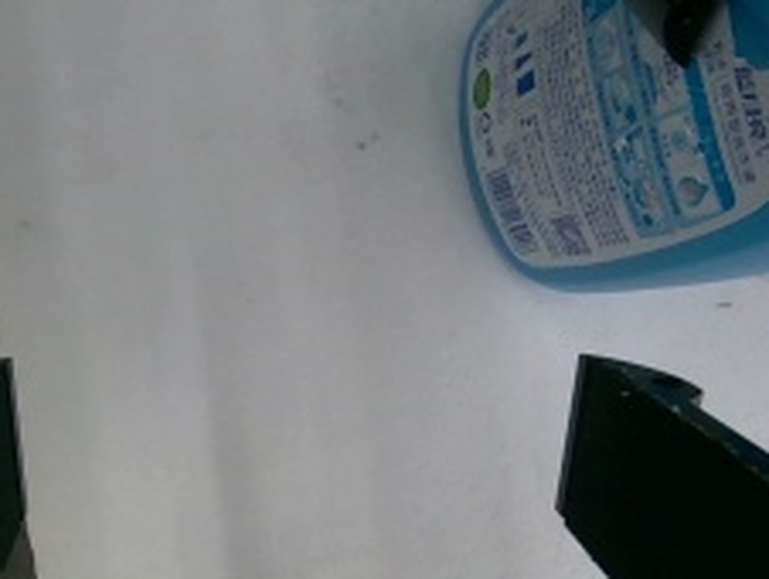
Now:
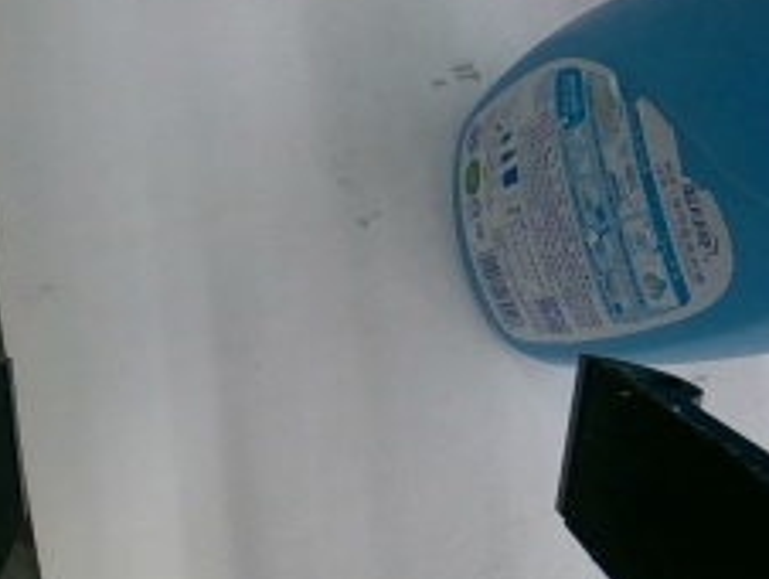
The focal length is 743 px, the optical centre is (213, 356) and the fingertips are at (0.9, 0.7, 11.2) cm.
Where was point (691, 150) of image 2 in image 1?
[749, 25]
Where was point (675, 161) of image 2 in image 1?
[727, 40]
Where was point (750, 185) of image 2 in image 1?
out of view
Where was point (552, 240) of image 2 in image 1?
[573, 150]
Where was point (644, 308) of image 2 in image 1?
[679, 218]
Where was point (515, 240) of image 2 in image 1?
[529, 154]
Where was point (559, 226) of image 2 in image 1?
[582, 133]
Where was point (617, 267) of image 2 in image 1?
[649, 173]
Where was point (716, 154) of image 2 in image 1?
out of view
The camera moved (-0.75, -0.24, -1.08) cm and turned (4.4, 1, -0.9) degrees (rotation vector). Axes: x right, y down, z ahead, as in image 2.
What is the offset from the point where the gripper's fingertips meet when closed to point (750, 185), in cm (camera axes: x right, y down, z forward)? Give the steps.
Match in image 1: out of view, so can't triangulate
Depth by eye ≈ 13.1 cm
Right of the camera ≈ 9.6 cm
Down from the camera ≈ -3.1 cm
From the fingertips = (right, down, depth) - fingertips = (9.6, -3.1, 13.1) - (0.9, 0.7, 11.2) = (8.7, -3.8, 1.9) cm
Would the fingertips close on that exact spot? no
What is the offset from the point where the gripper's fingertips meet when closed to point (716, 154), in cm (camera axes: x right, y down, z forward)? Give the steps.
Match in image 1: out of view, so can't triangulate
Depth by eye ≈ 13.6 cm
Right of the camera = (x - centre x) × depth / focal length = (716 - 213) × 13.6 / 743 = 9.2 cm
Down from the camera = (y - centre y) × depth / focal length = (154 - 356) × 13.6 / 743 = -3.7 cm
From the fingertips = (right, down, depth) - fingertips = (9.2, -3.7, 13.6) - (0.9, 0.7, 11.2) = (8.3, -4.4, 2.4) cm
Would the fingertips close on that exact spot? no
